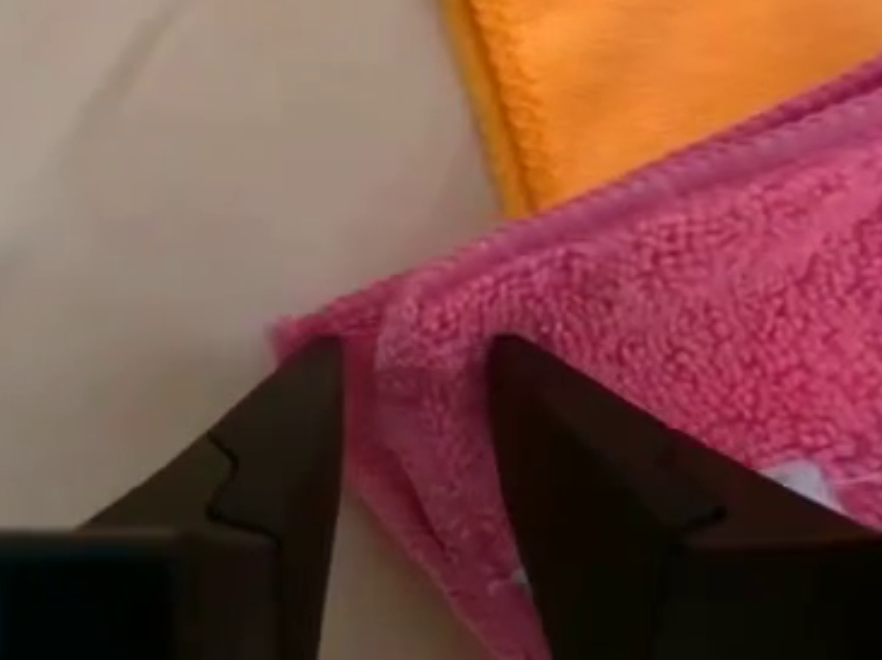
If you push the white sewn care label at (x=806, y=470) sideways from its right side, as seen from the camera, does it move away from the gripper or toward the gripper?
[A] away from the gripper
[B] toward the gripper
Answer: B
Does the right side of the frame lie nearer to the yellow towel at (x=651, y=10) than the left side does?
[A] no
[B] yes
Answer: B
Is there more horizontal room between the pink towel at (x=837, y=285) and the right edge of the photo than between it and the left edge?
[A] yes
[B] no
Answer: B
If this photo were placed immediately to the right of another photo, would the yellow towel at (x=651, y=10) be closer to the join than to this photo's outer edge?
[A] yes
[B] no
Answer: B
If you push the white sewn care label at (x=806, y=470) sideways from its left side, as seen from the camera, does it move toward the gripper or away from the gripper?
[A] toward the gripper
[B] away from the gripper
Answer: B
